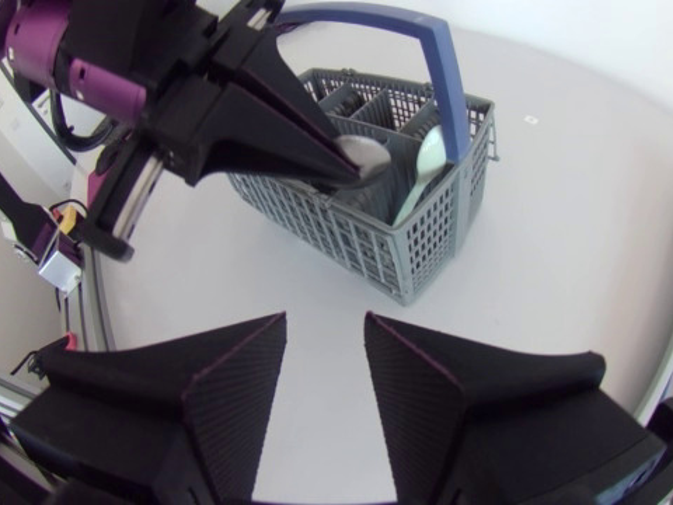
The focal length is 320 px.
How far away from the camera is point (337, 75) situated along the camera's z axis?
304mm

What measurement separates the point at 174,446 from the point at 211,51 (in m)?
0.14

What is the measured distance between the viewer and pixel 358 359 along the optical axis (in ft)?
0.84

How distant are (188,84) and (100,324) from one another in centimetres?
37.5

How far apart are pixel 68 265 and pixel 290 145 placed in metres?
0.46

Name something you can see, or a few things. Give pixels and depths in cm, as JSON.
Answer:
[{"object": "blue handle", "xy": [440, 70], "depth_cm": 13.8}]

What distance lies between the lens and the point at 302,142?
13.0cm

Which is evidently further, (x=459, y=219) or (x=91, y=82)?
(x=459, y=219)

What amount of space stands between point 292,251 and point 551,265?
0.863 feet

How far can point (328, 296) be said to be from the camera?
0.977 feet

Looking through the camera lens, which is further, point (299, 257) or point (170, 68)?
point (299, 257)

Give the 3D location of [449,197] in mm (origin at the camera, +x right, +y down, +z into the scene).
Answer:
(76, -37, 204)

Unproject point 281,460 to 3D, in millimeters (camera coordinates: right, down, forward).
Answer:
(-45, 174, 222)

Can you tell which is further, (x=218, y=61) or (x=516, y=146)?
(x=516, y=146)

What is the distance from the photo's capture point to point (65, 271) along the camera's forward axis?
0.36 m

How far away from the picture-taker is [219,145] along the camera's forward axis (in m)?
0.13

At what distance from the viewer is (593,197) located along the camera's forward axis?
0.27 m

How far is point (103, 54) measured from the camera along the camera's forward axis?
0.08 metres
